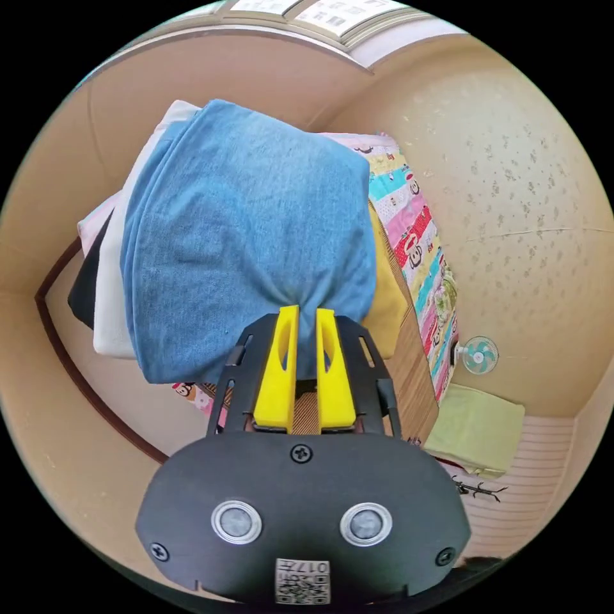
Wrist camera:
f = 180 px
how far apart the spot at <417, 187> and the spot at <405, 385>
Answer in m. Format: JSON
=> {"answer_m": 1.357}
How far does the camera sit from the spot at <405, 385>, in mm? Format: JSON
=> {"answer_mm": 806}
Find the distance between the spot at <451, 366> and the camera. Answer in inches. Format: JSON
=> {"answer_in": 56.0}
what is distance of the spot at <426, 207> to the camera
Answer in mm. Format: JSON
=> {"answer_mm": 1058}
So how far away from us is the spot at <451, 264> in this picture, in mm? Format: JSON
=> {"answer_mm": 1203}
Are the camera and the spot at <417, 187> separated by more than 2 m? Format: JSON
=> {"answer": false}
